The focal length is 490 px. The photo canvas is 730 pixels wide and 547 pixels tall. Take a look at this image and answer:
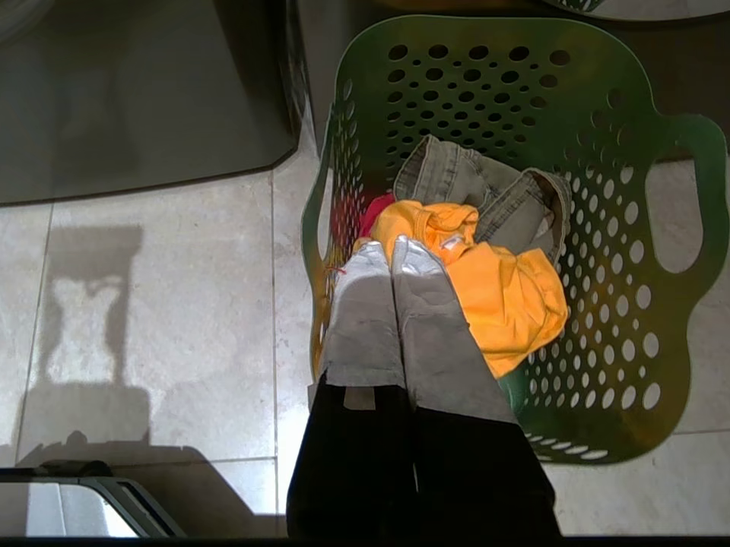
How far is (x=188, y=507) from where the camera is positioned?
589 mm

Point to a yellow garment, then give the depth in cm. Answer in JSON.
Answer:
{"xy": [507, 297], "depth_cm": 50.0}

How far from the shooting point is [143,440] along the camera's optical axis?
61.3 cm

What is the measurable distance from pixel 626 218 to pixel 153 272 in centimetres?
58.5

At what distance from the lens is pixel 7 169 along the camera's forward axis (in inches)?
24.33

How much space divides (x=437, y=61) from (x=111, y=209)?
0.515 m

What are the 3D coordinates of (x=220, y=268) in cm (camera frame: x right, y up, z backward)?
(-20.5, 0.7, -68.9)

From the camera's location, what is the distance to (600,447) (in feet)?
1.231

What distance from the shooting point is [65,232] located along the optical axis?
703 mm

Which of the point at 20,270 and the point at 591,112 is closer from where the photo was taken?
the point at 591,112

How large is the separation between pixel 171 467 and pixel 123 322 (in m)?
0.206

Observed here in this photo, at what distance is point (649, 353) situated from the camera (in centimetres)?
39.4

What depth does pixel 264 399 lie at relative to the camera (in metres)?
0.631

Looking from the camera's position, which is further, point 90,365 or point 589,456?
point 90,365

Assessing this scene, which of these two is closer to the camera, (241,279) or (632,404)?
(632,404)

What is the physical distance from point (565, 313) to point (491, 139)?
220 mm

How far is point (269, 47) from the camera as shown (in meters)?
0.535

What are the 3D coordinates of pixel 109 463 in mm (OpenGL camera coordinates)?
(-323, -239, -604)
